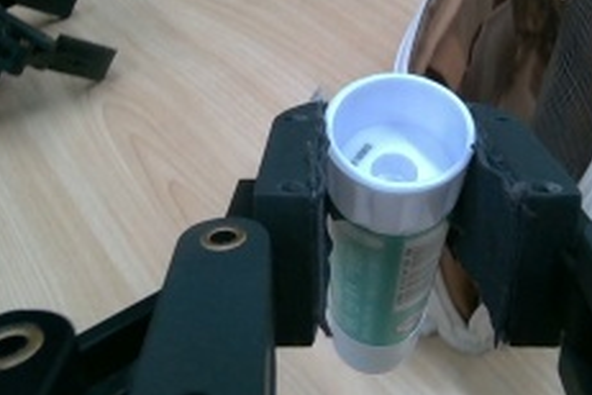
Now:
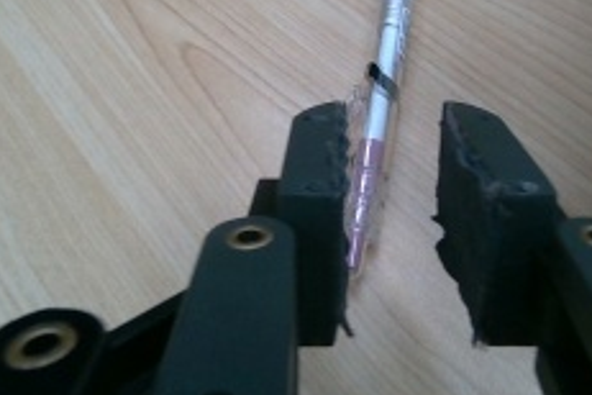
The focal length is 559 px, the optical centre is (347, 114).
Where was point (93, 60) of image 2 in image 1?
[115, 192]
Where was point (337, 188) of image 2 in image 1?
on the gripper
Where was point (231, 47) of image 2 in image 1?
[199, 183]
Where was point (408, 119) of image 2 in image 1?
hidden
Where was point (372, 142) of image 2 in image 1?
hidden
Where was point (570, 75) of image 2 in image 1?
hidden
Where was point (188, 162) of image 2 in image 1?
[167, 256]
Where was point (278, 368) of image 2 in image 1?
on the gripper
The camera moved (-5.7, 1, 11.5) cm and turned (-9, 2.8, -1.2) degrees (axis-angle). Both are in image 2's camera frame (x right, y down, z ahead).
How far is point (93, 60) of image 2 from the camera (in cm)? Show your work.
In image 1: (115, 192)
Lens distortion: small
Without the rotation = (115, 192) rotated by (9, -2.8, 1.2) degrees = (84, 99)
Shift in y = 99 - 60 = 39 px
Pixels from centre = 99 - 114 = -15 px
Depth = (focal length · move down - pixels from centre · move ahead) / shift = (559 · 1 - (-15) · 11.5) / 39 = (559 - (-172.5)) / 39 = 731.5 / 39 = 18.8 cm
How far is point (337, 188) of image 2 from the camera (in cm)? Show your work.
In image 1: it moves with the camera, so can't triangulate
Depth ≈ 7.6 cm
